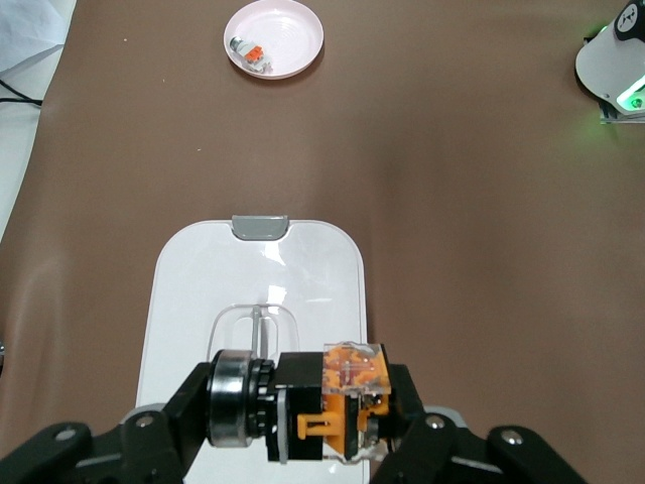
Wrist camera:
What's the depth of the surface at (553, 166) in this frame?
64.9 centimetres
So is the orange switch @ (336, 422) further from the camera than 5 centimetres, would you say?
Yes
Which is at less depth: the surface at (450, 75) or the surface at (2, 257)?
The surface at (2, 257)
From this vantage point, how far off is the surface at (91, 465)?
10.1 centimetres
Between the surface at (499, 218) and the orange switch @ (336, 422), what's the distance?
57.2 centimetres
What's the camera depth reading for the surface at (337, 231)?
45.3 centimetres
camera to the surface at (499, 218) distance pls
62.1 centimetres
